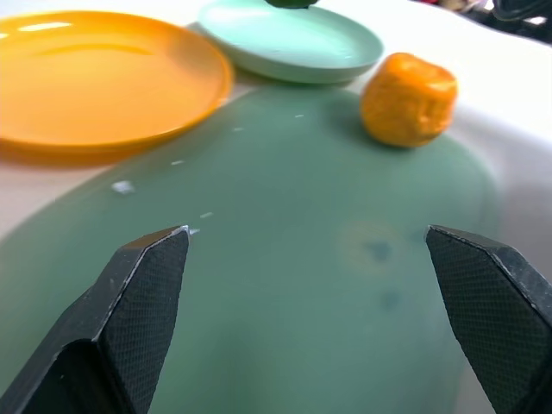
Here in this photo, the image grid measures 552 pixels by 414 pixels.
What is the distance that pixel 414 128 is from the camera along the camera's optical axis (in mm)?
240

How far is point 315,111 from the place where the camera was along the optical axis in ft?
0.930

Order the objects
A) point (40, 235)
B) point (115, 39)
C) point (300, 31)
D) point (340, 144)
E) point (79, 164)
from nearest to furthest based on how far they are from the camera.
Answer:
point (40, 235) → point (79, 164) → point (340, 144) → point (115, 39) → point (300, 31)

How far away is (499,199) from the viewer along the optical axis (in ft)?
0.789

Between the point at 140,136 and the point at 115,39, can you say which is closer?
the point at 140,136

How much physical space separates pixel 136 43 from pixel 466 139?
0.308 meters

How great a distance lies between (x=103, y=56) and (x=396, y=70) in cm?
24.3

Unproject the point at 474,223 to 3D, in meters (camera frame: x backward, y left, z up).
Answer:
(-0.219, -0.129, -0.010)

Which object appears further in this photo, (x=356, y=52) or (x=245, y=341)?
(x=356, y=52)

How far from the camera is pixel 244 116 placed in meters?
0.262

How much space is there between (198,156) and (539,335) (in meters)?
0.197

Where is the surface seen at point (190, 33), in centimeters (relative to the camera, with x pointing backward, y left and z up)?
(-31.1, 7.9, 16.2)

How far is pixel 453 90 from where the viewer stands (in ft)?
0.772

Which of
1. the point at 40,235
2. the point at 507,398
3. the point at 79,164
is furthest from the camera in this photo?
the point at 79,164

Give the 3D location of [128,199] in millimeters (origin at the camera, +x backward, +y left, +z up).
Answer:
(-189, 82, 5)

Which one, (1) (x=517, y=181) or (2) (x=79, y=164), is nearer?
(2) (x=79, y=164)

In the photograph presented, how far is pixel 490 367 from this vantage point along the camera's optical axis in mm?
73

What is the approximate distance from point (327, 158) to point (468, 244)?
0.171 metres

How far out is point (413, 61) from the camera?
0.241 meters

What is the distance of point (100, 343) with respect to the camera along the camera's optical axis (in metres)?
0.056

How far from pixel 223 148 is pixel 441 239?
0.168m

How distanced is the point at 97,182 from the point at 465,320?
0.191 meters

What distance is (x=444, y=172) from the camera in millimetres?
252
